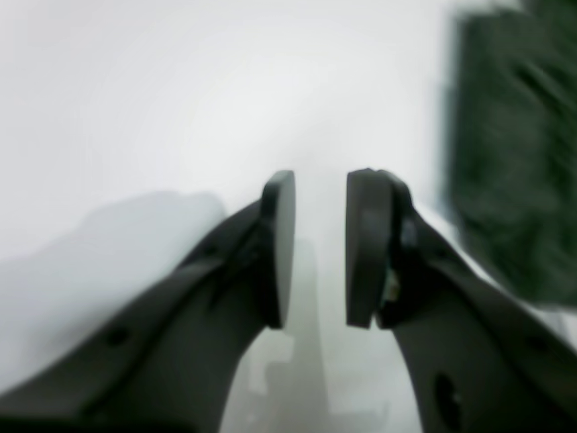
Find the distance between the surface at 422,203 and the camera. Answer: 20.7 cm or so.
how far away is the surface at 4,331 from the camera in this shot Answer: Roughly 13.6 cm from the viewpoint.
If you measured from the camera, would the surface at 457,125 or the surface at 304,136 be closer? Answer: Looks like the surface at 304,136.
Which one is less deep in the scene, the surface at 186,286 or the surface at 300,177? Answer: The surface at 186,286 is nearer.
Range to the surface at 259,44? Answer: Roughly 16.2 cm from the viewpoint.
